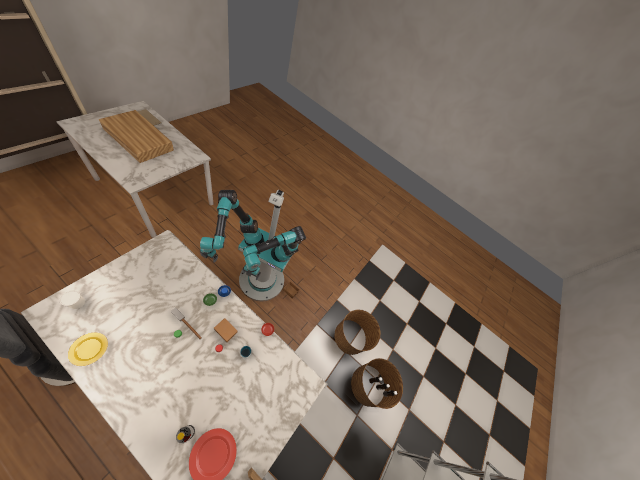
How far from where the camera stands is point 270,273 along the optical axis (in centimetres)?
289.6

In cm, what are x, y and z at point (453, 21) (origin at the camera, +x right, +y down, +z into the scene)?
(192.9, -315.7, 365.3)

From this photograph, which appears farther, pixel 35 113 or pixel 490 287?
pixel 490 287

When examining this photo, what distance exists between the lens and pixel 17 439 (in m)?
1.925

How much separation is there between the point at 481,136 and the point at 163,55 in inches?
196.54

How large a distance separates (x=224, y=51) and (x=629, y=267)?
7.064m

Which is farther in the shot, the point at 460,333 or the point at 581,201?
the point at 581,201

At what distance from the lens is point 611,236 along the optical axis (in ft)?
12.875

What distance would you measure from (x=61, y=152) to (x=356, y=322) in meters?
4.429

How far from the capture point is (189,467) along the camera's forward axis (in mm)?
1434

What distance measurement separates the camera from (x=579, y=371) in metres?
3.269

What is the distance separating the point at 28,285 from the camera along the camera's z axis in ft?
8.101

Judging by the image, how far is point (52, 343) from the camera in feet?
5.189

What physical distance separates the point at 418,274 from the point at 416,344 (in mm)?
1051

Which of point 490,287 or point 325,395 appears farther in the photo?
point 490,287

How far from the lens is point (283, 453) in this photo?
7.494 ft

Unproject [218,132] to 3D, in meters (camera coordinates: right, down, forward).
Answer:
(-1.756, -1.860, 4.375)

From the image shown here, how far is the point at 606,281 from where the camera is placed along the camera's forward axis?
3.881m

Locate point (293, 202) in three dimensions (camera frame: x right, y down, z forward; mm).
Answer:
(-415, -587, 3960)

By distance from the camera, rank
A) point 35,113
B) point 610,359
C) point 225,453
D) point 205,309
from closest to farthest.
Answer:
1. point 225,453
2. point 205,309
3. point 35,113
4. point 610,359

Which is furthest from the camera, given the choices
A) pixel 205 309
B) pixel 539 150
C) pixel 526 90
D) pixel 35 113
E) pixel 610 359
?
pixel 539 150

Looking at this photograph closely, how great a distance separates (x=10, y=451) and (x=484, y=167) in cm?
646.9

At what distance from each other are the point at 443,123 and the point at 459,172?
95.0 cm
